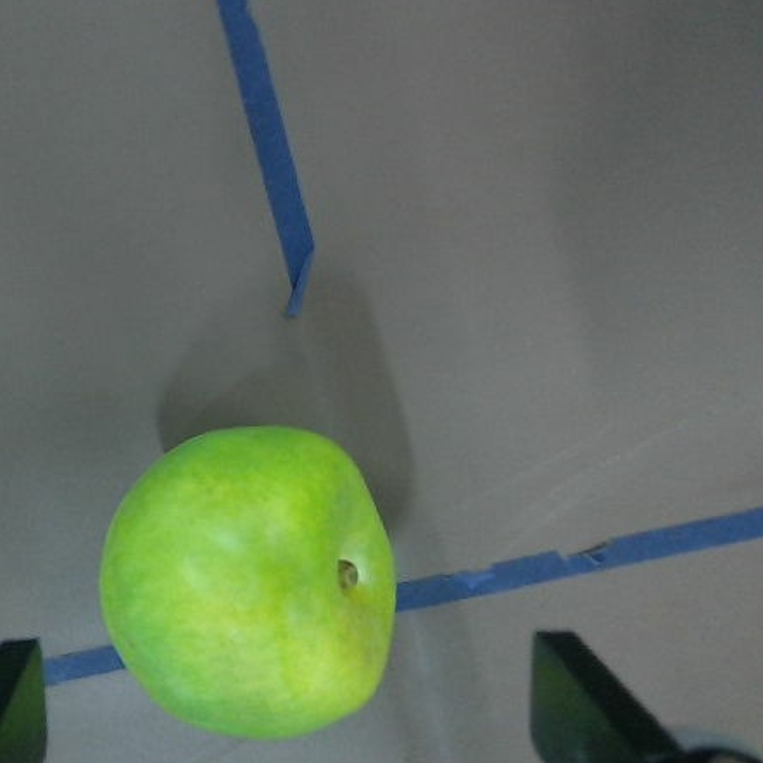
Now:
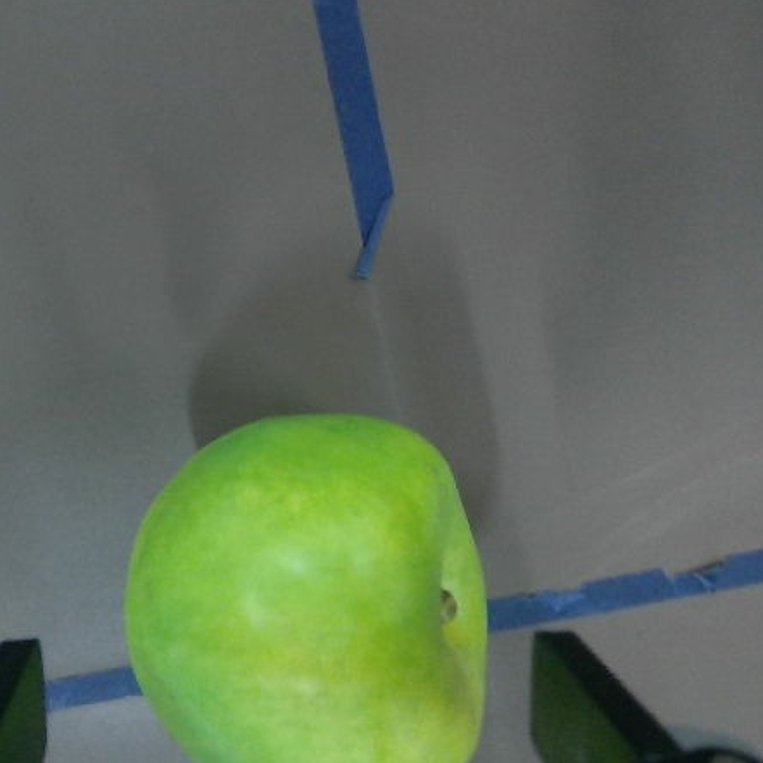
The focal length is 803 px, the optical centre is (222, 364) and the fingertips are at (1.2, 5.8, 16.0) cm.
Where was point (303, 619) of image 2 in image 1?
[224, 578]
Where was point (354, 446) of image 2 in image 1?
[269, 448]
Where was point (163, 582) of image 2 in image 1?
[124, 556]
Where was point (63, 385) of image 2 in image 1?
[56, 411]
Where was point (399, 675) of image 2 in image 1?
[299, 620]
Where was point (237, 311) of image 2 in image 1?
[194, 347]
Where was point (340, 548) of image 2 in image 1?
[252, 524]
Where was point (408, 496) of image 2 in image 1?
[307, 486]
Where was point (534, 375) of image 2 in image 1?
[433, 393]
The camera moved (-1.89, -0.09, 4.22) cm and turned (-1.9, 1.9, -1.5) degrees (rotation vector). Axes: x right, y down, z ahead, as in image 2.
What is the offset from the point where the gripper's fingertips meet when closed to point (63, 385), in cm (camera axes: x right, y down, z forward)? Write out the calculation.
Match in image 1: (56, 411)
Lens distortion: small
Without the rotation = (56, 411) rotated by (1.9, -1.9, 1.5) degrees = (27, 380)
Disparity in x = 27 − 63 = -36 px
Pixels from centre = 27 − 222 = -195 px
Depth = (focal length × move right − pixels from centre × move ahead) / disparity = (803 × (-1.89) − (-195) × 4.22) / (-36) = (-1517.67 − (-822.9)) / (-36) = -694.77 / (-36) = 19.3 cm
Right of the camera = (x − centre x) × depth / focal length = (63 − 222) × 19.3 / 803 = -3.8 cm
Down from the camera = (y − centre y) × depth / focal length = (385 − 364) × 19.3 / 803 = 0.5 cm
From the fingertips = (right, down, depth) − fingertips = (-3.8, 0.5, 19.3) − (1.2, 5.8, 16.0) = (-5.0, -5.3, 3.3) cm
Would the fingertips close on that exact spot? no
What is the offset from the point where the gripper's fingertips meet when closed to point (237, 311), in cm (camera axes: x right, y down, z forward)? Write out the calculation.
Match in image 1: (194, 347)
Lens distortion: small
Without the rotation = (194, 347) rotated by (1.9, -1.9, 1.5) degrees = (168, 319)
Disparity in x = 168 − 237 = -69 px
Pixels from centre = 168 − 222 = -54 px
Depth = (focal length × move right − pixels from centre × move ahead) / disparity = (803 × (-1.89) − (-54) × 4.22) / (-69) = (-1517.67 − (-227.88)) / (-69) = -1289.79 / (-69) = 18.7 cm
Right of the camera = (x − centre x) × depth / focal length = (237 − 222) × 18.7 / 803 = 0.3 cm
Down from the camera = (y − centre y) × depth / focal length = (311 − 364) × 18.7 / 803 = -1.2 cm
From the fingertips = (right, down, depth) − fingertips = (0.3, -1.2, 18.7) − (1.2, 5.8, 16.0) = (-0.9, -7.0, 2.7) cm
Would the fingertips close on that exact spot? no
